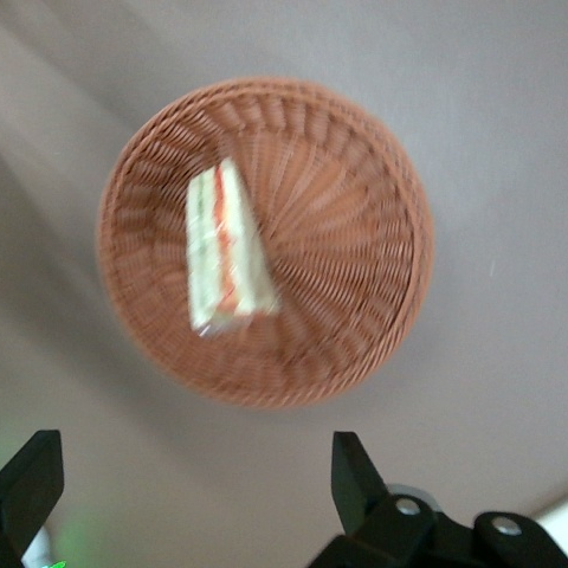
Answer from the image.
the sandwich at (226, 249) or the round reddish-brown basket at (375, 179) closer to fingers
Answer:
the sandwich
